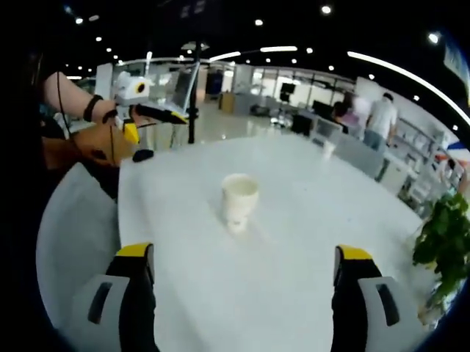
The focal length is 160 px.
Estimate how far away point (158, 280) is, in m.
0.209
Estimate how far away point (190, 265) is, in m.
0.254
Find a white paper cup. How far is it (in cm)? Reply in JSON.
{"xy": [240, 210], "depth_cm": 31.3}
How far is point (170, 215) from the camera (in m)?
0.348
